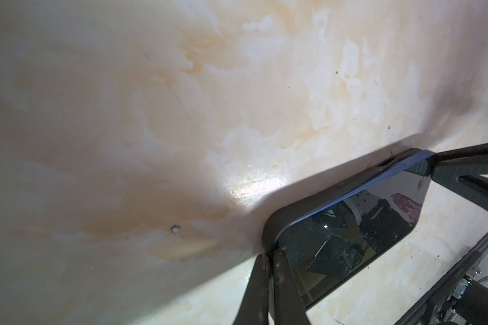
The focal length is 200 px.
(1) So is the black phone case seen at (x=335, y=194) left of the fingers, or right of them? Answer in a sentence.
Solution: Aligning the TCP with the black phone case seen at (x=335, y=194) requires a shift to the right.
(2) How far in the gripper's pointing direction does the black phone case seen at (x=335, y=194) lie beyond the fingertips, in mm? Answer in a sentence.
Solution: The remaining forward travel before the fingers are even with the black phone case seen at (x=335, y=194) is 29 millimeters.
